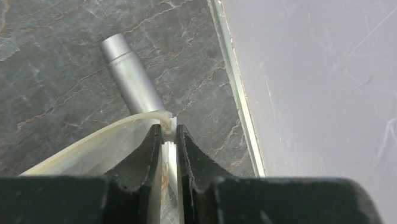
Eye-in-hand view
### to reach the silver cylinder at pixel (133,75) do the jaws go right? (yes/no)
No.

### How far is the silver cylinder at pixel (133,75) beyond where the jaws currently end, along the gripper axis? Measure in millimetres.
About 90 mm, forward only.

